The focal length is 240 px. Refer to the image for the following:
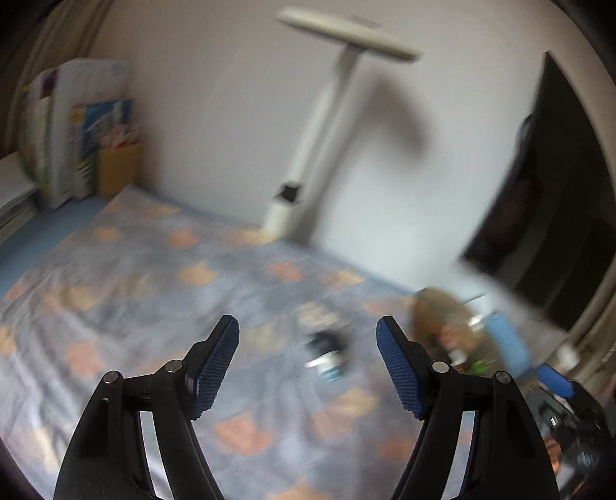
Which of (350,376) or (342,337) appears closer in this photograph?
(350,376)

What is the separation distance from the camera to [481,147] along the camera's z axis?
1.152 ft

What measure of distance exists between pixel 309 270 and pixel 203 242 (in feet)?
0.62

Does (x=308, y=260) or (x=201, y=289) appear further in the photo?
(x=308, y=260)

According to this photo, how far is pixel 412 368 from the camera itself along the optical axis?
72 mm

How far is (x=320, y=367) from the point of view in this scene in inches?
10.98

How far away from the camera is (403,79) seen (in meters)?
0.31

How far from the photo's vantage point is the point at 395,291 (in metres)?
0.49

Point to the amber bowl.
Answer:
(423,307)

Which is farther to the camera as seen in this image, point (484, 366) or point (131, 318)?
point (484, 366)

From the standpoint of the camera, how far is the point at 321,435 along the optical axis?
0.664 feet

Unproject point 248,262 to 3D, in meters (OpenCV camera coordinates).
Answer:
(-0.090, 0.007, 0.368)

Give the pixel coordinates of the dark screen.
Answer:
(558, 215)

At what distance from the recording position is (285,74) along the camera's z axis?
0.33 meters

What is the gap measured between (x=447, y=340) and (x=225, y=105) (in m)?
0.62

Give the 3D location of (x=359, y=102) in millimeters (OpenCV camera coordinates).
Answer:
(96, -274, 348)

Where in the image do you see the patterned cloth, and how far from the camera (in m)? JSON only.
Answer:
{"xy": [154, 292], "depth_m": 0.267}

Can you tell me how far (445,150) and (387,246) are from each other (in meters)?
0.24

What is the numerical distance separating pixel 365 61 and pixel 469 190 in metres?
0.33

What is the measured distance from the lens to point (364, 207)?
45.2cm
